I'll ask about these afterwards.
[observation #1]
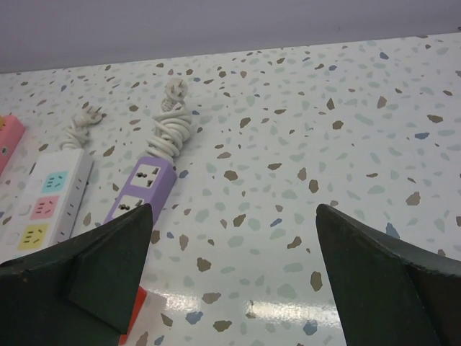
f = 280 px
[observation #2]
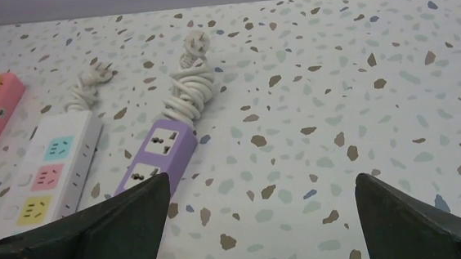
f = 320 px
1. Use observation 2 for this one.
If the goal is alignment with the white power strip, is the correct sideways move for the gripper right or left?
left
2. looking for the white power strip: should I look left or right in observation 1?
left
